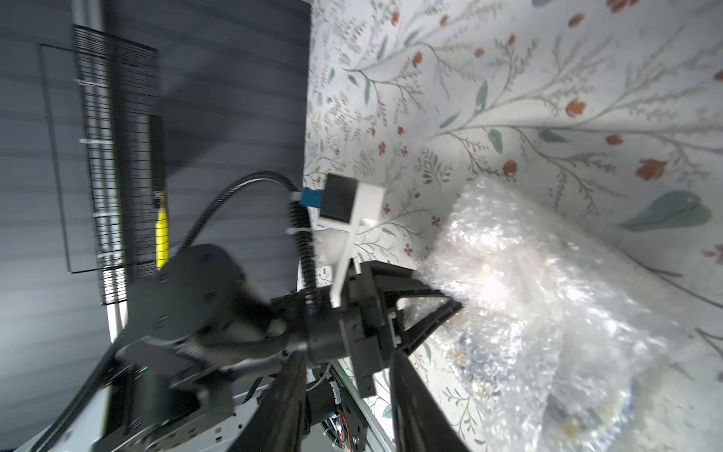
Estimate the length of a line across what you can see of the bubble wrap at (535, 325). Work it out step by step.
Actual size ≈ 13.2 cm
Edge pixels: (483, 411), (590, 238)
Size in the image = sqrt((590 - 483)^2 + (411 - 238)^2) = 203 px
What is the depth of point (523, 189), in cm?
19.9
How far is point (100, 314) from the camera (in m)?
0.52
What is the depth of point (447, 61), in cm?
25.3
